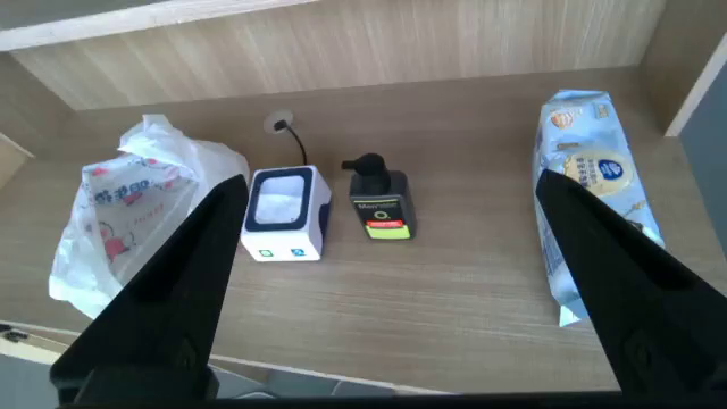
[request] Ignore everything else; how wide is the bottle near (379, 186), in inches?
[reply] 2.5 inches
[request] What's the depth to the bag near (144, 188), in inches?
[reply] 23.5 inches
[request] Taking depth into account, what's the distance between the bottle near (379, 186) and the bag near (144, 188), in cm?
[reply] 42.0 centimeters
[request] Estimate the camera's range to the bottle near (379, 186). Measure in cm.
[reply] 39.6 centimeters
